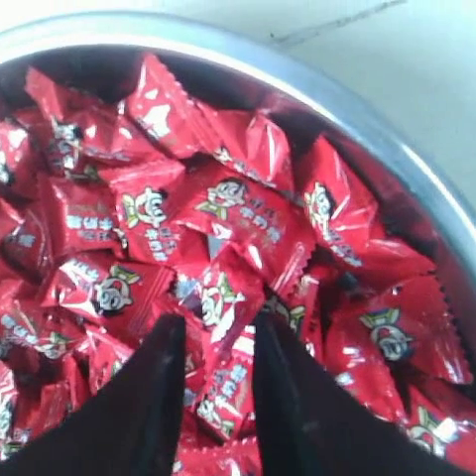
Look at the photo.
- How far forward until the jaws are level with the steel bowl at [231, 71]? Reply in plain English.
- I'd say 2.4 cm.
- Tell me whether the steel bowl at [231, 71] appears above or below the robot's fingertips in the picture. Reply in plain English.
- The steel bowl at [231, 71] appears above the robot's fingertips in the picture.
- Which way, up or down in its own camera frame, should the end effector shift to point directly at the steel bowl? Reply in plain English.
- Up, in its own frame.
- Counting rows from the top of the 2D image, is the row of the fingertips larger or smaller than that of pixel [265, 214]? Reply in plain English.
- The row number is larger for the fingertips.
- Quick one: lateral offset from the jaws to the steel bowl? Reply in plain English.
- Should be 0.3 cm to the right.
